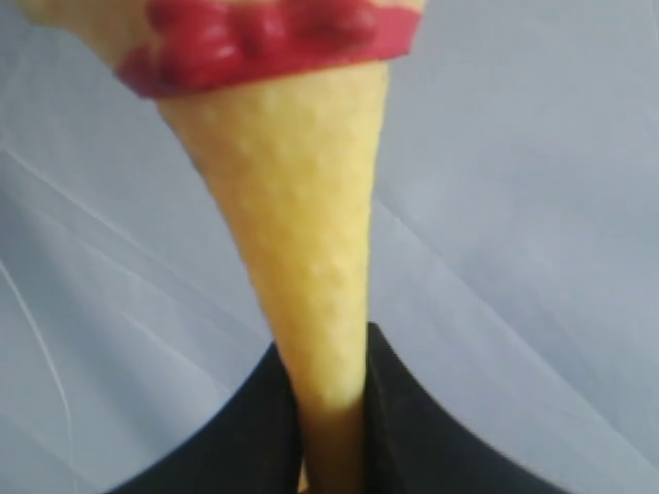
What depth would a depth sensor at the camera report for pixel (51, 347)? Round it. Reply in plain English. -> Measured from the camera, pixel (51, 347) is 57 cm away.
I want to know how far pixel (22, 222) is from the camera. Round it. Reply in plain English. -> Pixel (22, 222) lies at roughly 52 cm from the camera.
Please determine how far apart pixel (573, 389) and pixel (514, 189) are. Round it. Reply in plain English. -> The vector from pixel (573, 389) to pixel (514, 189) has a length of 19 cm.
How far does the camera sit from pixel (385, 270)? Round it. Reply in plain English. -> Measured from the camera, pixel (385, 270) is 45 cm away.
